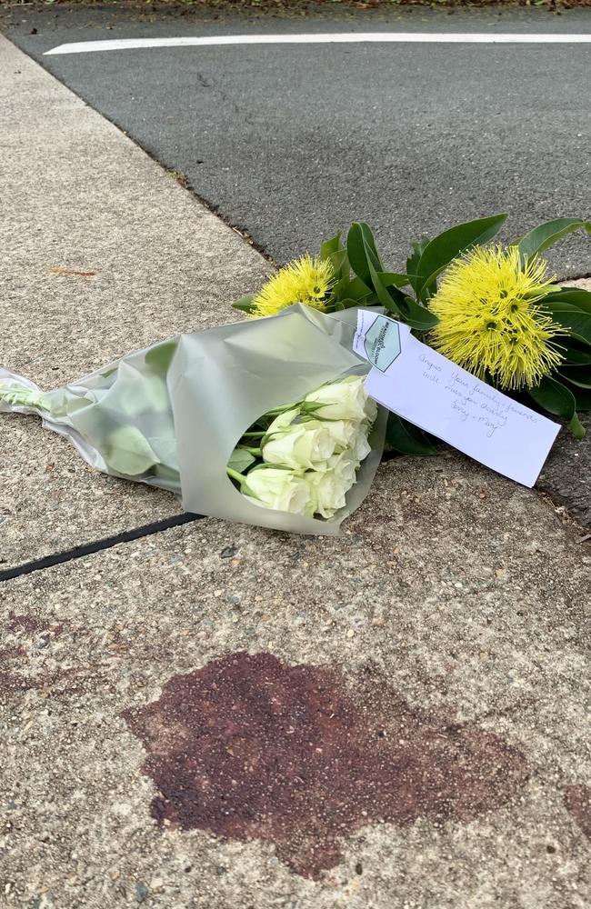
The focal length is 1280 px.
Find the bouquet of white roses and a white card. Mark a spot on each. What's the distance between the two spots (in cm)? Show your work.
Bouquet of white roses: pixel (307, 450), depth ≈ 90.5 cm
White card: pixel (452, 400), depth ≈ 98.9 cm
Gap across the image ≈ 11.9 cm
Depth gap = 98.9 - 90.5 = 8.4 cm
Straight-line distance = sqrt(gap across the image^2 + depth gap^2) = sqrt(11.9^2 + 8.4^2) = 14.6 cm
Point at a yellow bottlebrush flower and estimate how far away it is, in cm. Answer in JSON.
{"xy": [496, 317], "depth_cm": 95.7}
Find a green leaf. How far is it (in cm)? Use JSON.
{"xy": [452, 249], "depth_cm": 103.0}
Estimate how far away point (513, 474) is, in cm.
100.2
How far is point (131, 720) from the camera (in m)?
0.830
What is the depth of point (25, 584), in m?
0.925
